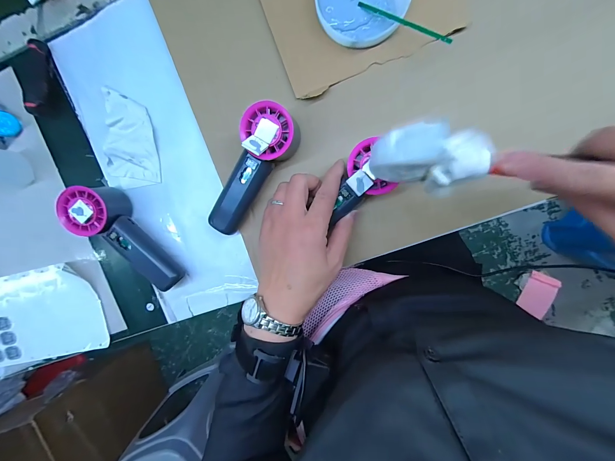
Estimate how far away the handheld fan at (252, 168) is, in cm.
30.5
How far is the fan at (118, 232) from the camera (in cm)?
33.4
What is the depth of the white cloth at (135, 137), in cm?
34.4
